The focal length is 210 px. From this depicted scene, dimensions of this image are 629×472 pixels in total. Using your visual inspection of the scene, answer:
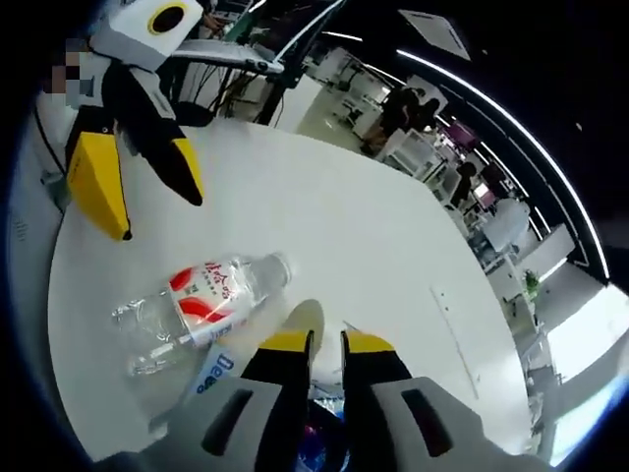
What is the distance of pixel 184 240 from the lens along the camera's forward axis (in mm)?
174

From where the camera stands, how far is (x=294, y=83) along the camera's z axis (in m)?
0.41

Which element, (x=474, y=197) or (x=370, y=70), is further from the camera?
(x=370, y=70)

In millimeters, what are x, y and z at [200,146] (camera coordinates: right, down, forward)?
(-196, -148, 262)

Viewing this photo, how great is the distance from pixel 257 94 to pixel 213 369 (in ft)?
8.86

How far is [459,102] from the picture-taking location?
3.62 meters

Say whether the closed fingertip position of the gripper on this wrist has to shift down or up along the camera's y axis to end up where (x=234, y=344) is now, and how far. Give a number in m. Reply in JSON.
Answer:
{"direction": "down", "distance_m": 0.032}

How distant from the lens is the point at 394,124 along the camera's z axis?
273.2 cm

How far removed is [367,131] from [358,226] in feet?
12.28

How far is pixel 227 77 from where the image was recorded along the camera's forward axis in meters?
0.93

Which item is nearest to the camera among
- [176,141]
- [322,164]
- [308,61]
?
[176,141]

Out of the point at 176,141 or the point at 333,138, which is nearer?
the point at 176,141

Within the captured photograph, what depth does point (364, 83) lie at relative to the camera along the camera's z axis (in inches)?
155.14

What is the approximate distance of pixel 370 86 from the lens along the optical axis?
3941 mm

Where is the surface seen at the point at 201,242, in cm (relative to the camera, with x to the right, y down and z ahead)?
(-12.3, 0.3, 18.4)

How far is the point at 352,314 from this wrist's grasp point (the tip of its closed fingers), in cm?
11.1

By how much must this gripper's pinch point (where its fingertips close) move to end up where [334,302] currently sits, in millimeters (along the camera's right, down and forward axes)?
(1, 16, 103)

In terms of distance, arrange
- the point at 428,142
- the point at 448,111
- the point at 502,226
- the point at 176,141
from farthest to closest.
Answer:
the point at 448,111 > the point at 428,142 > the point at 502,226 > the point at 176,141

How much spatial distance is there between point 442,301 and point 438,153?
320.3 cm

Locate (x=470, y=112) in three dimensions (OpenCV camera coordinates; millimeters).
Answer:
(3688, -3210, 3520)

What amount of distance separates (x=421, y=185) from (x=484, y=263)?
2.09 metres

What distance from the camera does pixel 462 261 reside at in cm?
58.9

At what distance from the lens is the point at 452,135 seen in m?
2.49

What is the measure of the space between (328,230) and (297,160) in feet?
0.56

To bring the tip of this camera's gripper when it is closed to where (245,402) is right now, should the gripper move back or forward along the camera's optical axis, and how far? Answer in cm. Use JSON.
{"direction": "back", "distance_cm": 8.1}

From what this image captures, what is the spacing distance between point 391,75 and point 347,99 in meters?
1.61

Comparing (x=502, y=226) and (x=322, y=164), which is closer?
(x=322, y=164)
